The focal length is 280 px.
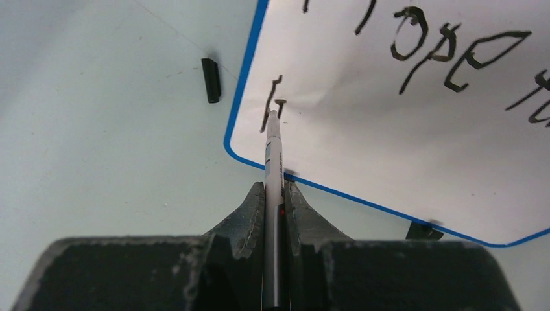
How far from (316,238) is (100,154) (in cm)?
25.9

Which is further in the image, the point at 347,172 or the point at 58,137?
the point at 58,137

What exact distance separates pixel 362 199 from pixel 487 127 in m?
0.115

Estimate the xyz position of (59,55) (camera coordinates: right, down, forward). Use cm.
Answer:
(-20.4, -9.5, 25.9)

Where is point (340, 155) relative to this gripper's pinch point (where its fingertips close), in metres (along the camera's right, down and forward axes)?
(0.052, -0.018, 0.078)

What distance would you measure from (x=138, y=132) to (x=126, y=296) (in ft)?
0.872

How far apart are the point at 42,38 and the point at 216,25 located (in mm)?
162

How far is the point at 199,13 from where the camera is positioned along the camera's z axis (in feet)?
0.887

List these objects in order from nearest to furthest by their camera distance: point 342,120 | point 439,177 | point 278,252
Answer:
point 278,252 → point 342,120 → point 439,177

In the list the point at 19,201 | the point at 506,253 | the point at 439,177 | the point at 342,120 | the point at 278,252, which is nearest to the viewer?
the point at 278,252

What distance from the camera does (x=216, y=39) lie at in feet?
0.893

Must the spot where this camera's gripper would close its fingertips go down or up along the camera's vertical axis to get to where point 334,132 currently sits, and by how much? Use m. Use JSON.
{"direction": "up", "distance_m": 0.035}

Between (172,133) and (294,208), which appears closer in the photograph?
(294,208)

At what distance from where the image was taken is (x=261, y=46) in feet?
0.560

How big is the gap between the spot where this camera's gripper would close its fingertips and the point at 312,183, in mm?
115

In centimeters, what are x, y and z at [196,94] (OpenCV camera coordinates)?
(-7.8, -6.0, 27.1)

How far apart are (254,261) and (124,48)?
0.895 ft

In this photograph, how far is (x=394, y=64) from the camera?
163mm

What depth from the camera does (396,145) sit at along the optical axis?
0.208 m

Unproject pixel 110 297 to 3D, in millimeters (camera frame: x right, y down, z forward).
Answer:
(-18, 15, 30)

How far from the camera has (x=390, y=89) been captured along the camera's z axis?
176mm

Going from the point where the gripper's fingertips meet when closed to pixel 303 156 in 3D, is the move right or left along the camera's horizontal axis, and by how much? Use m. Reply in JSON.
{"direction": "right", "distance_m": 0.022}

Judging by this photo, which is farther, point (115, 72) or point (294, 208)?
point (115, 72)

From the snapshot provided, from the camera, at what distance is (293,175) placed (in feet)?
0.836

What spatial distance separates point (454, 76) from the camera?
0.161 m

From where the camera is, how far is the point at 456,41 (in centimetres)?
14.7

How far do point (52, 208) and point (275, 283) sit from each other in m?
0.272
